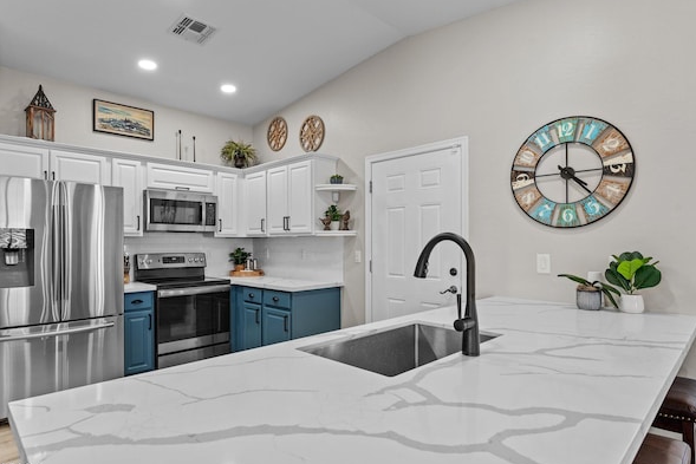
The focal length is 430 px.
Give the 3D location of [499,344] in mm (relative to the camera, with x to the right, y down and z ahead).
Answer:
(537, 400, 1531)

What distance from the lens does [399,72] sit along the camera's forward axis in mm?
3609

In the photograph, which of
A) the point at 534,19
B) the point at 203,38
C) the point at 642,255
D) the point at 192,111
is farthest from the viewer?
the point at 192,111

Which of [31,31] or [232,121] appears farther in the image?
[232,121]

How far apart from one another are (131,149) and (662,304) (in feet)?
14.5

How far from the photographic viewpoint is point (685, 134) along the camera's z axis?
2263mm

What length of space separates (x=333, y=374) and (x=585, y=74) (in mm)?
2419

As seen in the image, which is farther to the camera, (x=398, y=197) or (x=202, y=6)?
(x=398, y=197)

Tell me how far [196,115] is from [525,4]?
3.36 meters

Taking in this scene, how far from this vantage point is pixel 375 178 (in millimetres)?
3754

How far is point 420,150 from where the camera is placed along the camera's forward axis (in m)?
3.41

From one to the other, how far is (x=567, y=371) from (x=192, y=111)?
4444 mm

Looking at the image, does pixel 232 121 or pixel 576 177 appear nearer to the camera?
pixel 576 177

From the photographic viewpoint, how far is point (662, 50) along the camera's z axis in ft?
7.68

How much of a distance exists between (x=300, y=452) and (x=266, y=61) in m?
3.64

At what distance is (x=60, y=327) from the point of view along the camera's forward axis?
3.01 metres

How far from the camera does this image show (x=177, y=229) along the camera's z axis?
4.14 m

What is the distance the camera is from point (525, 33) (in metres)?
2.87

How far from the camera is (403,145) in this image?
3.56m

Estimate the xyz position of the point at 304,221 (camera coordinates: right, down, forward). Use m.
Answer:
(-0.41, -0.10, 3.98)

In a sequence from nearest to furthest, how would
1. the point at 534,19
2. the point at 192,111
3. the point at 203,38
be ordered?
1. the point at 534,19
2. the point at 203,38
3. the point at 192,111

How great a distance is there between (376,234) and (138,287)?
2.07m

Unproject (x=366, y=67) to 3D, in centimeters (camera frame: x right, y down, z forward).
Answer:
(17, -147, 388)
